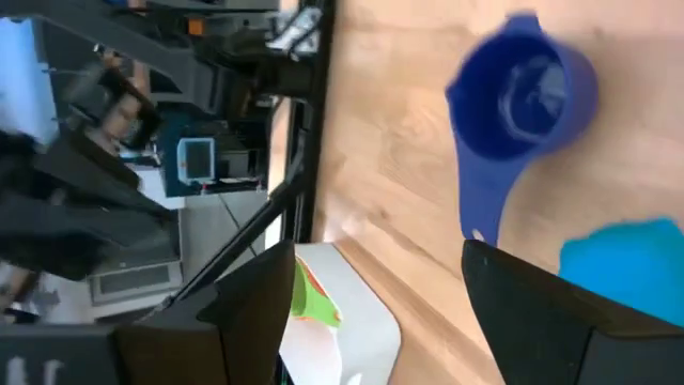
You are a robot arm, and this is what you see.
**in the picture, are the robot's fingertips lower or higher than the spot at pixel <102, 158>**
lower

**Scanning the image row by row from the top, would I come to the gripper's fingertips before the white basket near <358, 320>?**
yes

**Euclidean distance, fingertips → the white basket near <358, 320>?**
0.261 metres

